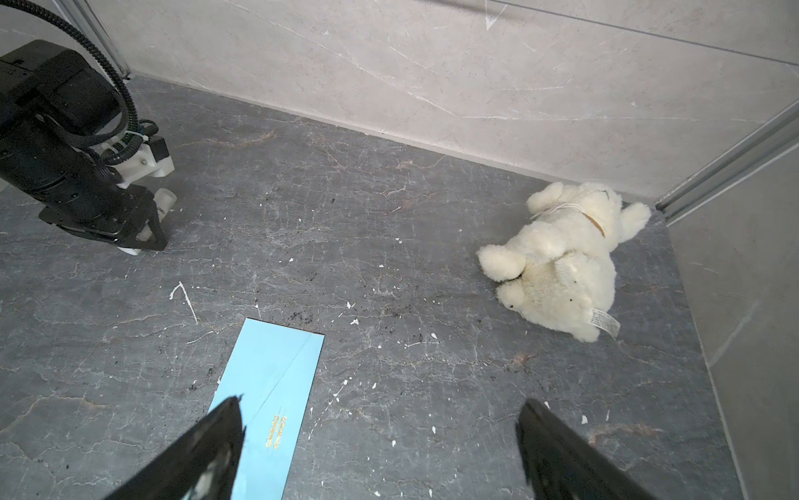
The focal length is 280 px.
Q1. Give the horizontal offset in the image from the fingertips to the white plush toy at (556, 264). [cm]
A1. Right: 21.2 centimeters.

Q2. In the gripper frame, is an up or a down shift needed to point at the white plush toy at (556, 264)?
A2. Down.

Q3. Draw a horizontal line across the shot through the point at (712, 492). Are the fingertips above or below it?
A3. Above.

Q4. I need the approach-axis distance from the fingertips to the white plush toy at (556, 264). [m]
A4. 0.228 meters.

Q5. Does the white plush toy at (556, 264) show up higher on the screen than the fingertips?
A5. Yes.

